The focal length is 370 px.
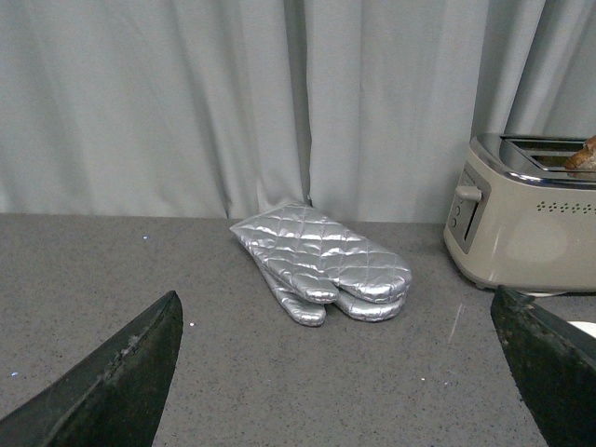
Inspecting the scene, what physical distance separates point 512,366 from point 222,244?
1.846 ft

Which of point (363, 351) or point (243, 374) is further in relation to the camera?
point (363, 351)

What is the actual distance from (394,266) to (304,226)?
17.0 centimetres

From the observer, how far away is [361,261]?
0.524m

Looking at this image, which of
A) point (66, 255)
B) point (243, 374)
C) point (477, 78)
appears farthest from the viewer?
point (66, 255)

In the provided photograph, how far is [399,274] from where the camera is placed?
1.597 ft

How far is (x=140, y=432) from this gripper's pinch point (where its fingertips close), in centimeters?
5.5

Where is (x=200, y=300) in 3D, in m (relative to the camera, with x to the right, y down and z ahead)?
(-0.133, 0.098, 0.508)

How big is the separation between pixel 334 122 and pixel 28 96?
48.5 cm

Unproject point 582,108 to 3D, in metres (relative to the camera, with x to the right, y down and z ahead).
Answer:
(0.458, -0.194, 0.592)

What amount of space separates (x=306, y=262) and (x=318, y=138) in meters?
0.201

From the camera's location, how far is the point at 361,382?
0.402 m

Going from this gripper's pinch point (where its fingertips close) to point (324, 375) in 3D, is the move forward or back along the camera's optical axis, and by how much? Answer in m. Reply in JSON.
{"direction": "forward", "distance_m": 0.307}

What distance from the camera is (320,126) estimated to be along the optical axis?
580mm

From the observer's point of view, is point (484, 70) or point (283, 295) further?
point (484, 70)

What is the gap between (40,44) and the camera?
1.783 feet

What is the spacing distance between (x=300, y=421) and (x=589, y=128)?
636 mm

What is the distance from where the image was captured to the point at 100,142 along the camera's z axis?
2.034 feet

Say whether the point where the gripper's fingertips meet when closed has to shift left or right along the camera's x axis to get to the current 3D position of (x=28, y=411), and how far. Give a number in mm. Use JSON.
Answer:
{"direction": "left", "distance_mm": 54}

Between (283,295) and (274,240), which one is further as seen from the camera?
(274,240)

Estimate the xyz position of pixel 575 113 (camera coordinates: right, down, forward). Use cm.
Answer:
(45.4, -18.9, 60.0)

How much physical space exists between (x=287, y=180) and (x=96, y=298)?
1.132 ft

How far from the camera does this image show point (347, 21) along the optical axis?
1.643ft

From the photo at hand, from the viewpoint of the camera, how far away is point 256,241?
571 millimetres

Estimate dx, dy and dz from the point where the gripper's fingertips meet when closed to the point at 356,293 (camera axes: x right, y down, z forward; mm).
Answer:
(65, 65, 376)

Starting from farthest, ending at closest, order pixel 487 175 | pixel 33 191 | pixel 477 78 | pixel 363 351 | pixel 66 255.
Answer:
pixel 33 191
pixel 66 255
pixel 477 78
pixel 487 175
pixel 363 351

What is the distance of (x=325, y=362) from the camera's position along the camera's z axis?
0.424 m
